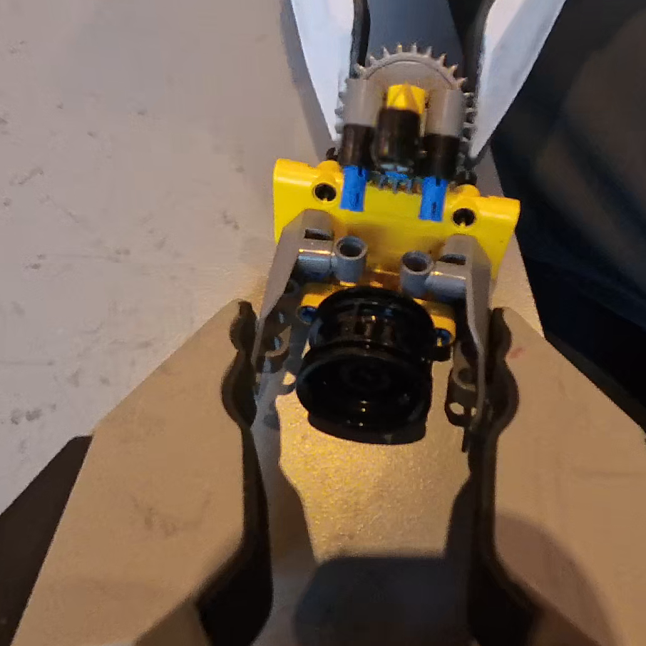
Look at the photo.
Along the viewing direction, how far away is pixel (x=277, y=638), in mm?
131 mm
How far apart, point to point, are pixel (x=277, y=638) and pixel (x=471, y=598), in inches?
2.9 in
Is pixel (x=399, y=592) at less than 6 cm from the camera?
no
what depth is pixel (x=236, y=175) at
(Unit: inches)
6.7 in
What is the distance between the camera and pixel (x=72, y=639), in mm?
64 mm
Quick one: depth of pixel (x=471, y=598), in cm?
7.4 cm
